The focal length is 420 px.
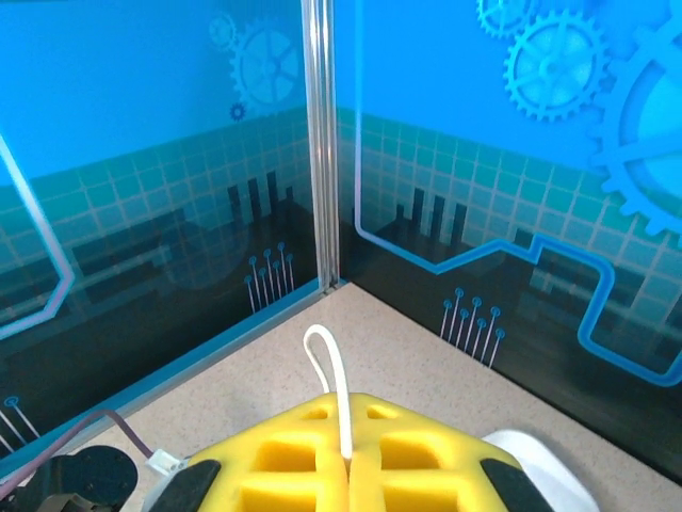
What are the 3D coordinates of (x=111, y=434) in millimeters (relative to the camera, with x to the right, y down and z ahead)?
(-377, 284, 674)

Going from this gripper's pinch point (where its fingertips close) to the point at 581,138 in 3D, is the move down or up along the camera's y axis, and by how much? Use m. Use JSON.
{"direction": "up", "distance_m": 0.188}

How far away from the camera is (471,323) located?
2.538 feet

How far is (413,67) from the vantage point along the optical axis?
648 millimetres

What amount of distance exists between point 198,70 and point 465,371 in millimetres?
679

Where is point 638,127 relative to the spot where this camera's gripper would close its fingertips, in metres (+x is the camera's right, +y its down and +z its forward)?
(0.338, -0.186, 0.379)

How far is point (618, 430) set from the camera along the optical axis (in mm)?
639

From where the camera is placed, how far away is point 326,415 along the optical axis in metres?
0.082

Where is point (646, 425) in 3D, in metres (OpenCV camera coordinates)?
(0.444, 0.241, 0.603)

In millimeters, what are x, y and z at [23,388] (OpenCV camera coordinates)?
(-490, 197, 634)

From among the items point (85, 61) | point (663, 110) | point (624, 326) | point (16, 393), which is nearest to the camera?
point (663, 110)

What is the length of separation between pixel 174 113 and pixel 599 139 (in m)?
0.586

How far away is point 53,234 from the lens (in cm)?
57.4

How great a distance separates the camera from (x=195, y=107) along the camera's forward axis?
0.645 meters

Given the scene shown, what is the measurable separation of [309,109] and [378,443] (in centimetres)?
79.2

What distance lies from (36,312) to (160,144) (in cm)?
30.3

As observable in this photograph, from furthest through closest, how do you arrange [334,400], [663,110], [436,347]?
1. [436,347]
2. [663,110]
3. [334,400]

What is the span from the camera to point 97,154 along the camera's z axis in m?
0.573

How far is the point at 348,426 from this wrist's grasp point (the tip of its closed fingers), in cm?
2.1

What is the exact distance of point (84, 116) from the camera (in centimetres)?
54.5

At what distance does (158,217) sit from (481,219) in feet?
1.713

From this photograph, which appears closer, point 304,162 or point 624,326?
point 624,326

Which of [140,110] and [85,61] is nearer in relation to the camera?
[85,61]

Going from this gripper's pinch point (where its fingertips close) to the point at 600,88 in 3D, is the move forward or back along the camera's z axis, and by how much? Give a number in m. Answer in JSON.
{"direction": "forward", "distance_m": 0.390}

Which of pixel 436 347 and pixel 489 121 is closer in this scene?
pixel 489 121

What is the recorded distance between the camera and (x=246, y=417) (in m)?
0.699

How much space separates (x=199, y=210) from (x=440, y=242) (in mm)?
429
